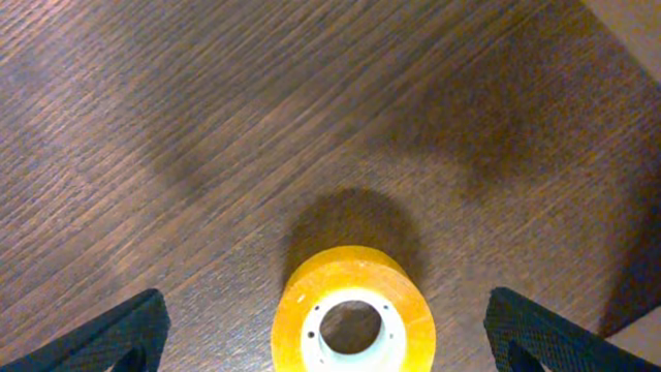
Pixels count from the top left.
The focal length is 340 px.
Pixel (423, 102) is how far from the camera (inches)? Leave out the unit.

4.9

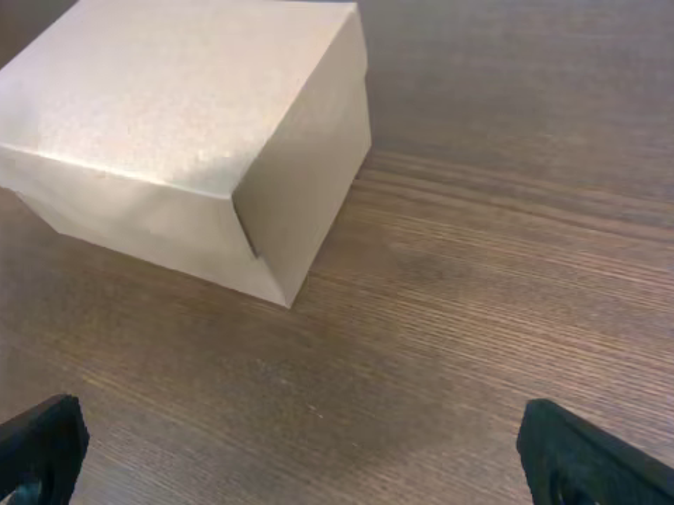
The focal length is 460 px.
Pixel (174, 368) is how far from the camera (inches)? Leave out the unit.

9.7

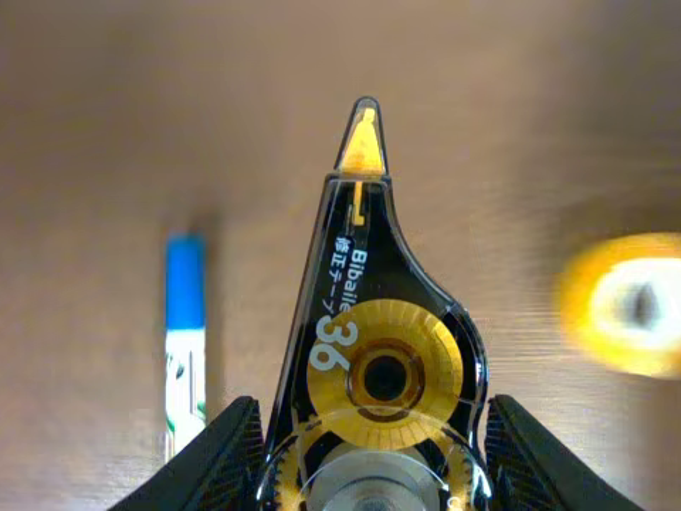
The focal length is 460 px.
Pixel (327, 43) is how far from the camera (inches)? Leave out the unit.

8.3

